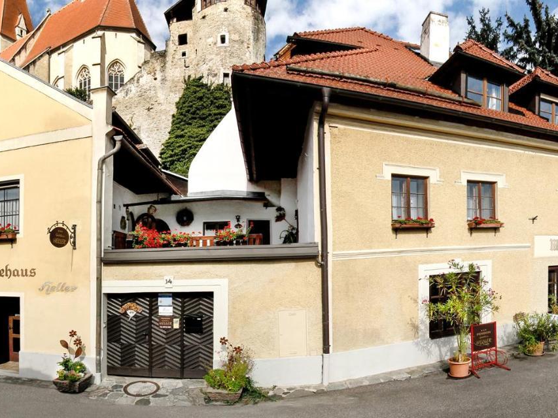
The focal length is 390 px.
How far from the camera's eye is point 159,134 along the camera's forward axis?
1447 inches

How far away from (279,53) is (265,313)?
417 inches

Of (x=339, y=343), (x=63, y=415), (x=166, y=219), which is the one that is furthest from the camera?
(x=166, y=219)

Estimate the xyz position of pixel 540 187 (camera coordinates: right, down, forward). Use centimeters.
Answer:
(701, -57, 1079)

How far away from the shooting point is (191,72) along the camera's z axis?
3703cm

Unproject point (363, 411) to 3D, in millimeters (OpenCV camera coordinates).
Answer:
(1430, 3464, 6716)

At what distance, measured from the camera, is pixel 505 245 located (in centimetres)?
1015

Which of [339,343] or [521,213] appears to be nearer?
[339,343]

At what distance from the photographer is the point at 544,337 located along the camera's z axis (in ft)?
31.7

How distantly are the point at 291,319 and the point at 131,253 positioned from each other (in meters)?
3.68

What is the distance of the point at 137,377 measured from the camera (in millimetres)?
8398

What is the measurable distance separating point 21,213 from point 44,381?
3840 millimetres

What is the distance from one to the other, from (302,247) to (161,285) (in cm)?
311

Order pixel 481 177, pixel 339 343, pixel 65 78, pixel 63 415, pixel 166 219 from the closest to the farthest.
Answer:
pixel 63 415, pixel 339 343, pixel 481 177, pixel 166 219, pixel 65 78

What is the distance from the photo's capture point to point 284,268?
803cm

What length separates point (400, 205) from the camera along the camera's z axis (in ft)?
29.7

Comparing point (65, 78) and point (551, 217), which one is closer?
point (551, 217)

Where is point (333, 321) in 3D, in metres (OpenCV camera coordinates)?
(1.11, 2.32, 8.07)

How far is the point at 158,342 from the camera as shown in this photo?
8.42 metres

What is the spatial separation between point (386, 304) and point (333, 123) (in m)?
4.07

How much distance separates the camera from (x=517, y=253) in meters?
10.4

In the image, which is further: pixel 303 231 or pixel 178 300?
pixel 303 231

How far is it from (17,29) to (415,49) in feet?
207
